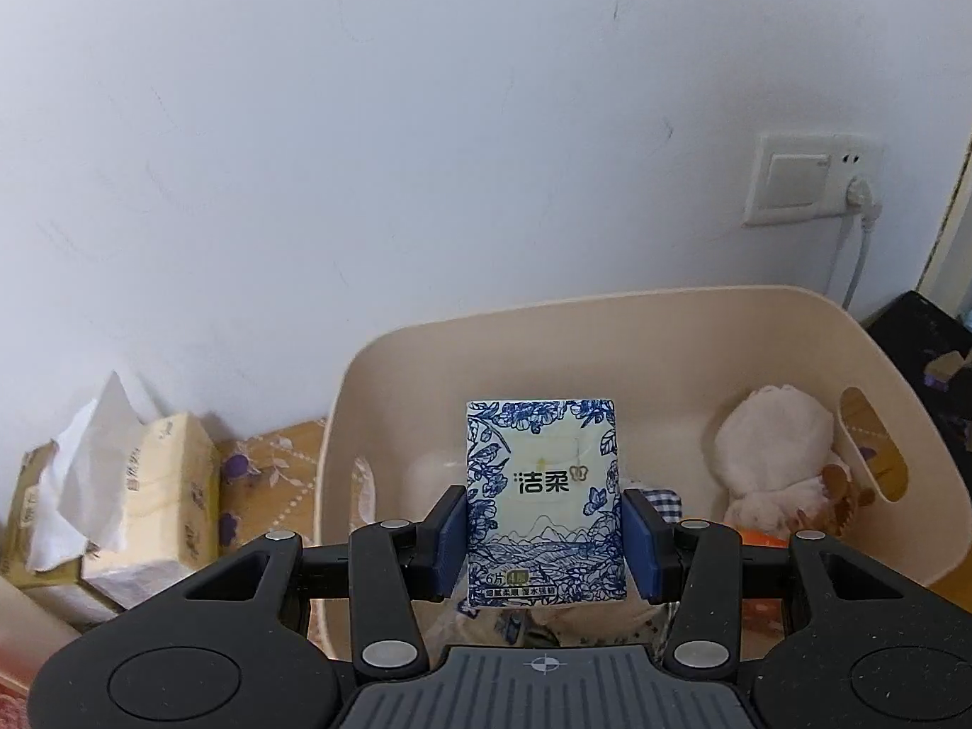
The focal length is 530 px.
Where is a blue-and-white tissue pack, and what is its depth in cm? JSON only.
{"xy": [545, 538], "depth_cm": 13.5}
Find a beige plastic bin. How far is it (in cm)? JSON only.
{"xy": [675, 359], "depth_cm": 32.9}
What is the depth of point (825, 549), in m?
0.086
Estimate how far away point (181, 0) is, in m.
0.167
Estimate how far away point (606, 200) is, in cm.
35.7
